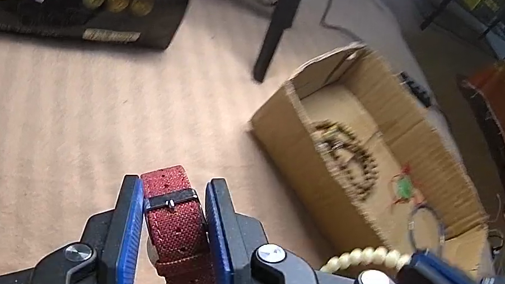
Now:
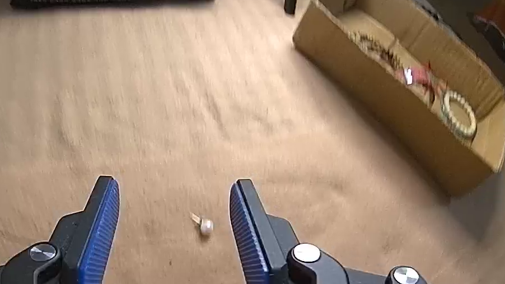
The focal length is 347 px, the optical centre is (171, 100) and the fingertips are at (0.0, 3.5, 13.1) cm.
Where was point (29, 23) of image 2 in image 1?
out of view
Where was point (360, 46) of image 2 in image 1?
[329, 157]
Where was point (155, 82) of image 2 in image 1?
[57, 161]
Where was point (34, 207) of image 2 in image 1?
out of view
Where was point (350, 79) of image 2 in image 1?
[307, 193]
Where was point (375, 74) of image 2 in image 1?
[336, 201]
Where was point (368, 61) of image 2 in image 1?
[334, 184]
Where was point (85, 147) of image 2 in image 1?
out of view
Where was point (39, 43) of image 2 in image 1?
out of view
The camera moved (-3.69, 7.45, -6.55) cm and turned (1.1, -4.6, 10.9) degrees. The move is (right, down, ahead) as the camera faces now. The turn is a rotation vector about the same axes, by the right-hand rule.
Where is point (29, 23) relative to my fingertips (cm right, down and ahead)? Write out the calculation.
Match in image 1: out of view, so can't triangulate
Estimated depth ≈ 32.4 cm
Right of the camera ≈ -14.4 cm
Down from the camera ≈ -7.8 cm
Offset = (right, down, depth) − fingertips = (-14.4, -7.8, 32.4) − (0.0, 3.5, 13.1) = (-14.4, -11.3, 19.3) cm
Between the fingers? no
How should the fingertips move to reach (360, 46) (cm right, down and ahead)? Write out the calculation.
Match in image 1: (329, 157)
Lens distortion: too large to triangulate
Estimated depth ≈ 27.2 cm
Right of the camera ≈ 16.8 cm
Down from the camera ≈ -4.8 cm
Offset = (right, down, depth) − fingertips = (16.8, -4.8, 27.2) − (0.0, 3.5, 13.1) = (16.8, -8.3, 14.1) cm
Between the fingers? no
